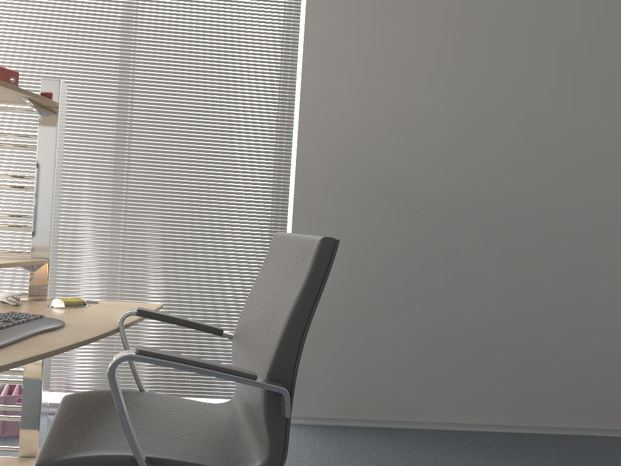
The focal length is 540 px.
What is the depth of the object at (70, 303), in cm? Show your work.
Opposite edges: (50, 304), (87, 302)
Real span ≈ 13.2 cm
Span in pixels = √((87 − 50)² + (304 − 302)²) = 37 px
Depth = focal length × real span / span in pixels = 540 × 13.2 / 37 = 192.6 cm
